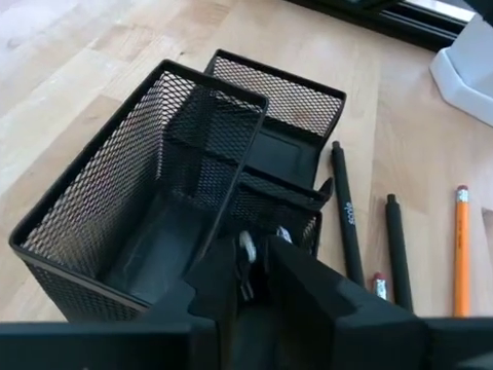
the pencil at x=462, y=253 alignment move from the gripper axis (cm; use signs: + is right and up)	(16.4, -6.8)
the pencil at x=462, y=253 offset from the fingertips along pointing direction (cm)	10.8
